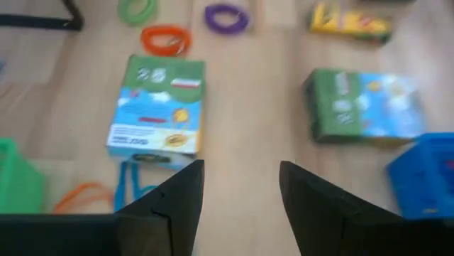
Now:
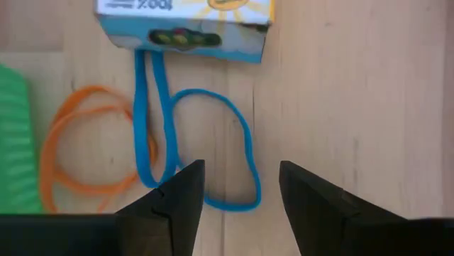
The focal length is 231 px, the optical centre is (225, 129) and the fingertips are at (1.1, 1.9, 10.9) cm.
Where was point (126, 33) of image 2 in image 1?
[120, 155]
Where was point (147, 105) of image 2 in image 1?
[124, 194]
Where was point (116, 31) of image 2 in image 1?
[115, 154]
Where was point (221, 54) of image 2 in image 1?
[171, 167]
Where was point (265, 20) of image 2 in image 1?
[193, 152]
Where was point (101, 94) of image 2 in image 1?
[94, 189]
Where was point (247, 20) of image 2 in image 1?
[185, 151]
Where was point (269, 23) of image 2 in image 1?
[195, 154]
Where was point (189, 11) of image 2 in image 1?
[156, 146]
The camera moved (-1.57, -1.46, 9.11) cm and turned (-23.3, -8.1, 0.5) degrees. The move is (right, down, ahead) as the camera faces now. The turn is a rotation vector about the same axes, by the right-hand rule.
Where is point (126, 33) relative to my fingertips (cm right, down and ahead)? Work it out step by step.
Match in image 1: (120, 155)
Lens distortion: small
With the camera's turn undone = (120, 155) rotated by (23.3, 8.1, -0.5) degrees = (154, 61)
Shift in x = 154 − 126 = 28 px
Pixels from centre = 154 − 225 = -71 px
Depth = (focal length × move right − pixels from centre × move ahead) / shift = (231 × (-1.57) − (-71) × 9.11) / 28 = (-362.67 − (-646.81)) / 28 = 284.14 / 28 = 10.1 cm
Right of the camera = (x − centre x) × depth / focal length = (126 − 225) × 10.1 / 231 = -4.3 cm
Down from the camera = (y − centre y) × depth / focal length = (33 − 129) × 10.1 / 231 = -4.2 cm
From the fingertips = (right, down, depth) − fingertips = (-4.3, -4.2, 10.1) − (1.1, 1.9, 10.9) = (-5.4, -6.1, -0.8) cm
Would the fingertips close on that exact spot? no
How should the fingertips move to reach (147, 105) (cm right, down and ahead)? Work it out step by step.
Match in image 1: (124, 194)
Lens distortion: small, but there's too little parallax to triangulate reliably
Estimated depth ≈ 12.5 cm
Right of the camera = (x − centre x) × depth / focal length = (147 − 225) × 12.5 / 231 = -4.2 cm
Down from the camera = (y − centre y) × depth / focal length = (105 − 129) × 12.5 / 231 = -1.3 cm
From the fingertips = (right, down, depth) − fingertips = (-4.2, -1.3, 12.5) − (1.1, 1.9, 10.9) = (-5.3, -3.2, 1.6) cm
Would the fingertips close on that exact spot? no
